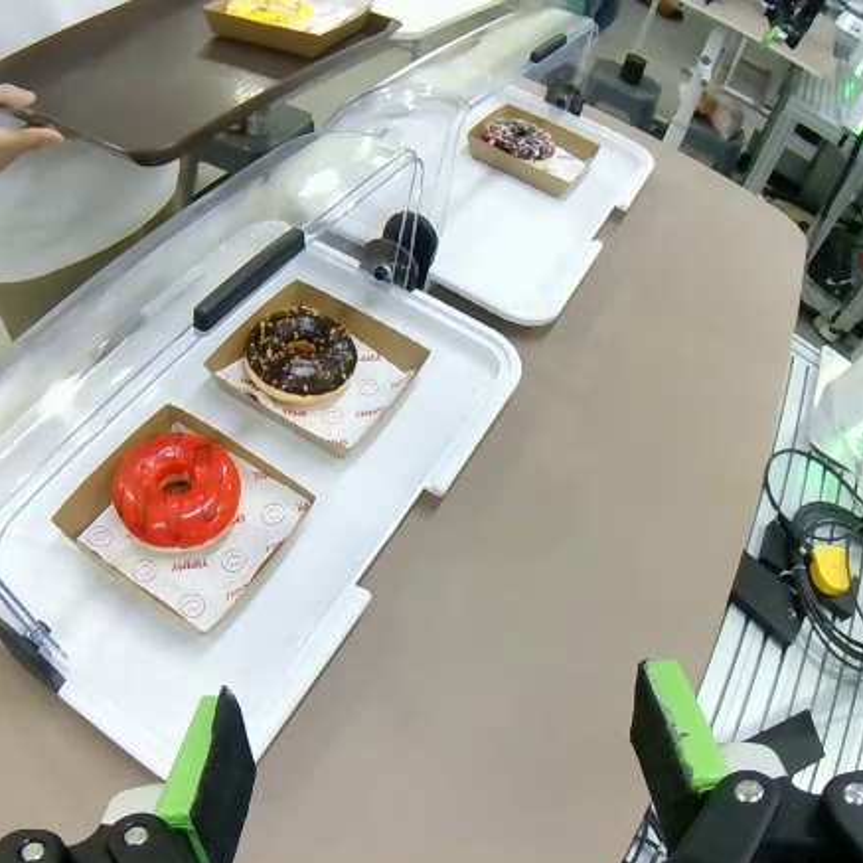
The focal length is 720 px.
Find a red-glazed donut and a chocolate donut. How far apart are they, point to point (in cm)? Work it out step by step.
Red-glazed donut: pixel (176, 484), depth ≈ 49.7 cm
Chocolate donut: pixel (301, 354), depth ≈ 57.7 cm
Offset across the image ≈ 13.4 cm
Depth offset = 57.7 - 49.7 = 8.0 cm
Distance = sqrt(offset across the image^2 + depth offset^2) = sqrt(13.4^2 + 8.0^2) = 15.6 cm
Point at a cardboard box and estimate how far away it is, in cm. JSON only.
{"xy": [571, 143], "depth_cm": 84.8}
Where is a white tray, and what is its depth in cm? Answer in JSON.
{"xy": [137, 666], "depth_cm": 45.2}
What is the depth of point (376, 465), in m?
0.559
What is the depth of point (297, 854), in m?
0.410
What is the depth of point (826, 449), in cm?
85.5
